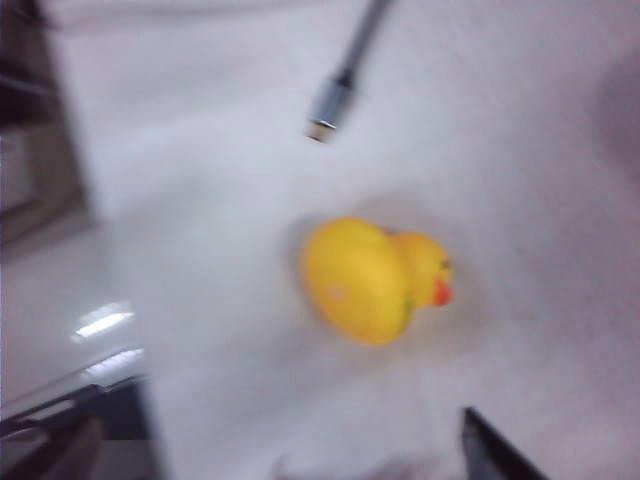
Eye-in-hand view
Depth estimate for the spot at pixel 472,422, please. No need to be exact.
9cm
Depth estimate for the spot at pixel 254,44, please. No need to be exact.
24cm
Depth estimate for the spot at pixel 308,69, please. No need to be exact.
23cm
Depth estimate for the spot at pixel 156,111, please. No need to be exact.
23cm
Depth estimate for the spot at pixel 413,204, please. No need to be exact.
20cm
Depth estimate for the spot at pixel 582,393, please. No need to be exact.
16cm
